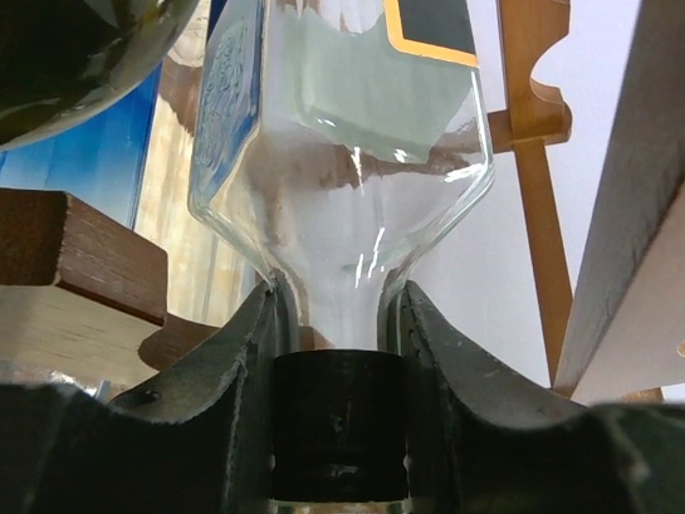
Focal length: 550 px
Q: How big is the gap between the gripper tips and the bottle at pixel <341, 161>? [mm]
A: 44 millimeters.
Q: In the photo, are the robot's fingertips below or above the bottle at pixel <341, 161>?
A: Below.
